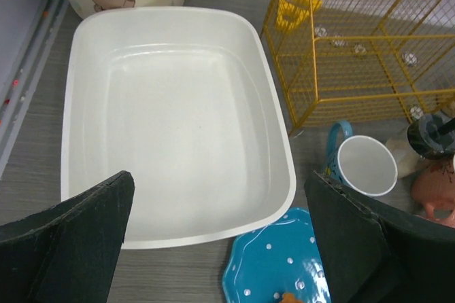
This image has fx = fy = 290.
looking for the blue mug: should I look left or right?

right

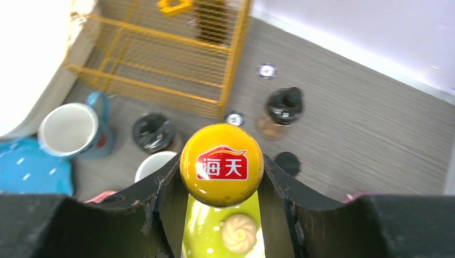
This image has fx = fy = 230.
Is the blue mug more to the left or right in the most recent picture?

left

